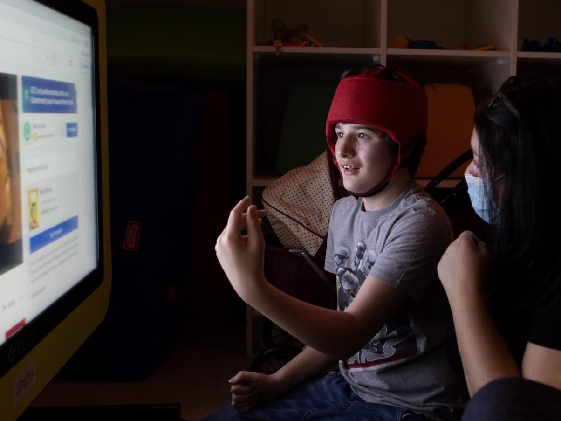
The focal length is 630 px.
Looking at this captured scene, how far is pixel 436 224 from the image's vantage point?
1.08 m

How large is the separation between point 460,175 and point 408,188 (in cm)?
86

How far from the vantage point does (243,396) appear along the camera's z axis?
1149 millimetres

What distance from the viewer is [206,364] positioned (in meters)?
1.81

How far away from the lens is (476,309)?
84 cm

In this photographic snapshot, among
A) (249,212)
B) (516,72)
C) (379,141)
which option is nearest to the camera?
(249,212)

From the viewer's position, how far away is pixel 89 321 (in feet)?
3.18

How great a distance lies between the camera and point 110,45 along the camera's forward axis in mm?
2016

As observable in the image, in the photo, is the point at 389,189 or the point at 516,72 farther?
the point at 516,72

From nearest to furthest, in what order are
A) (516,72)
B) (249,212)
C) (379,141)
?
(249,212), (379,141), (516,72)

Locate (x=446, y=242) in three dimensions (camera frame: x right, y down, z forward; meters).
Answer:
(0.29, 0.05, 1.08)

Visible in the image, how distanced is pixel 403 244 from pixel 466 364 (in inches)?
11.0

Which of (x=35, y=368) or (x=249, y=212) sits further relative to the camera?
(x=249, y=212)

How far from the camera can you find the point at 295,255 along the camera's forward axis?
1.72 m

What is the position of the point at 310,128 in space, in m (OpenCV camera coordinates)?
(0.10, -0.27, 2.04)

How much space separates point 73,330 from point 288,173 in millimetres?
1049

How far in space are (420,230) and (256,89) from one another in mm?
1125

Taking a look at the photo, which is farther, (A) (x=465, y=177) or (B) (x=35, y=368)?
(A) (x=465, y=177)

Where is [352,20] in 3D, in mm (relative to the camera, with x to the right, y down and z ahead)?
(271, -717, 2352)

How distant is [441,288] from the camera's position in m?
1.12

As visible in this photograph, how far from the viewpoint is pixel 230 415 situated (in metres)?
1.15

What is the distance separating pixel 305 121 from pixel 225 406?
1035 mm

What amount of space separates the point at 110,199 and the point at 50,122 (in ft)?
3.34
